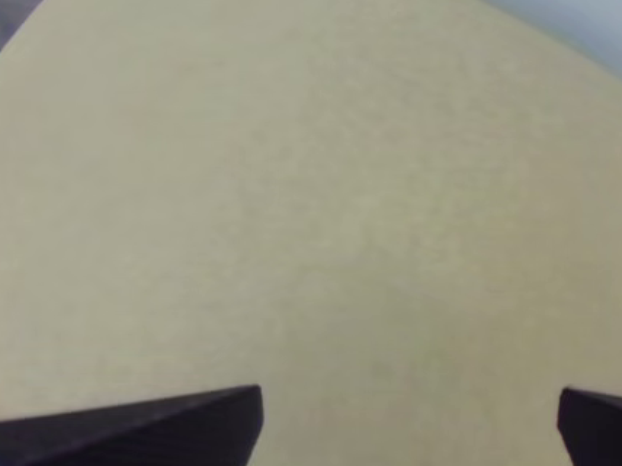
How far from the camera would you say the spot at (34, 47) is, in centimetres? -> 34
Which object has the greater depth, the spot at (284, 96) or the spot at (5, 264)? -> spot at (284, 96)
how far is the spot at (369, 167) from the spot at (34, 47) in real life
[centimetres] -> 29
